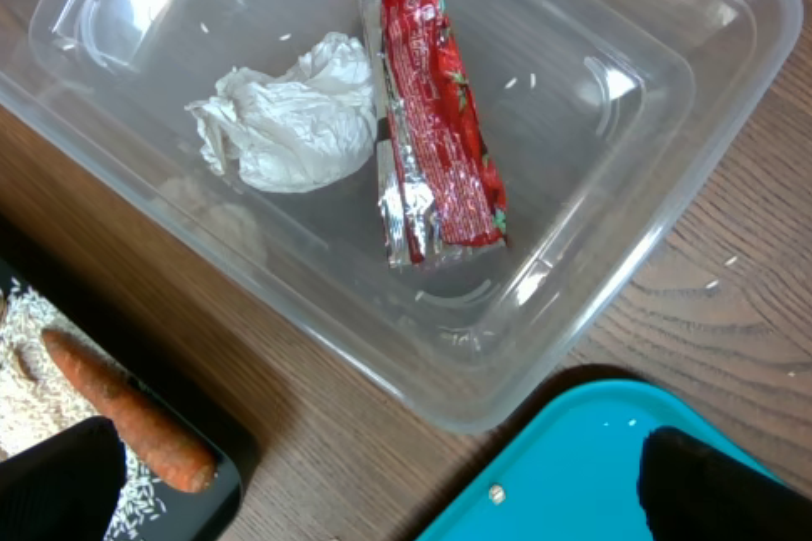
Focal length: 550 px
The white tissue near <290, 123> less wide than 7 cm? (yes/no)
Yes

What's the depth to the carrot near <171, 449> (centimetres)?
About 28.9 cm

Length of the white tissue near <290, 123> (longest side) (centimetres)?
About 8.6 cm

